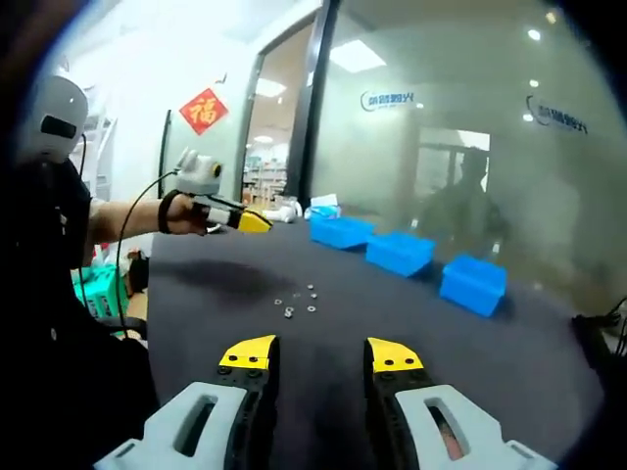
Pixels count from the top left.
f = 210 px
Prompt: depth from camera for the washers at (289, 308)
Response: ~25.3 centimeters

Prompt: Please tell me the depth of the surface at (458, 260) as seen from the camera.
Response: ~38.2 centimeters

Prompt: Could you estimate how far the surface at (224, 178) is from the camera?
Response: ~162.9 centimeters

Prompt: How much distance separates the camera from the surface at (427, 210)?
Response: ~60.3 centimeters

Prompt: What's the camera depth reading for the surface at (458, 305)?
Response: ~28.8 centimeters

